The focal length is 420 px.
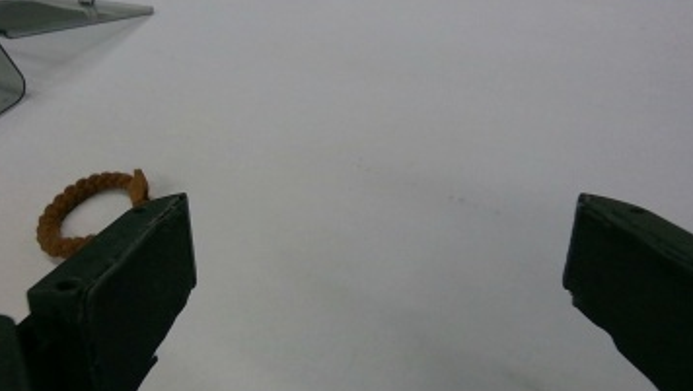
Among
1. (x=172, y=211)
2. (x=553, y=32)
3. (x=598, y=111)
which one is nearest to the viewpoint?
(x=172, y=211)

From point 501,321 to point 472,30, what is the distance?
0.21 meters

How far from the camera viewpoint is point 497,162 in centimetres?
19.9

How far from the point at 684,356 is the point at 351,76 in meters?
0.22

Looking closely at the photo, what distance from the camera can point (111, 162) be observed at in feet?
0.76

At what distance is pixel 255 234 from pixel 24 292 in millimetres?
102

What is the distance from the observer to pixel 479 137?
0.21 meters

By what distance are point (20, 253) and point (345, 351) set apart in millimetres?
162

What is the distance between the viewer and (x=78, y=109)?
0.27m

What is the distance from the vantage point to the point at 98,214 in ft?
0.67

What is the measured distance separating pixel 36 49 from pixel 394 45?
0.969ft

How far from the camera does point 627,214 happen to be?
0.08m

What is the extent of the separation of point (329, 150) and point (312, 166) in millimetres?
14

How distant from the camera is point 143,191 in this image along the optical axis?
0.20m

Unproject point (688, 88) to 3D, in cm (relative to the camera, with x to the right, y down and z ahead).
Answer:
(17.7, -5.6, 21.9)

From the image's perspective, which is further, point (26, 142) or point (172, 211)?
point (26, 142)

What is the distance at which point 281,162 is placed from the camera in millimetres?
215

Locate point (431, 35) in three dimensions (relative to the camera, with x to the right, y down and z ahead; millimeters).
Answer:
(57, -107, 281)

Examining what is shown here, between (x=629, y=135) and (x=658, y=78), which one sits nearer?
(x=629, y=135)

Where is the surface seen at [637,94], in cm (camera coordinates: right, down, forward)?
(15.2, -5.3, 22.0)

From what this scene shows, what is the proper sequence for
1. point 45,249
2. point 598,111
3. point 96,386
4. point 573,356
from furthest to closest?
point 598,111 → point 45,249 → point 573,356 → point 96,386

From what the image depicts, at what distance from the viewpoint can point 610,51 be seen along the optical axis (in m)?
0.25
